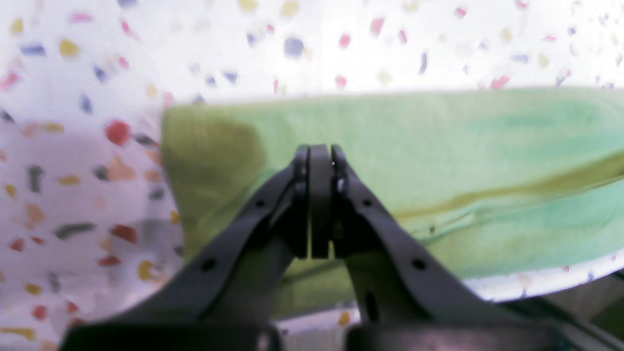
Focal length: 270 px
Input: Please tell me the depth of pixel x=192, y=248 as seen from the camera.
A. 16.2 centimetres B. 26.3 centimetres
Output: A.
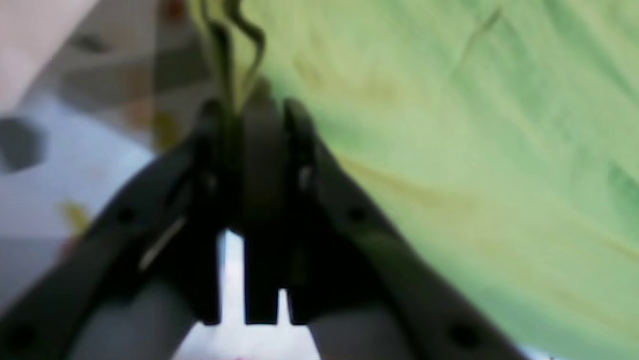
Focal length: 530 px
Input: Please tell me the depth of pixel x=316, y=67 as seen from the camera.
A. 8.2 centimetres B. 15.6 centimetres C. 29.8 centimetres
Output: B.
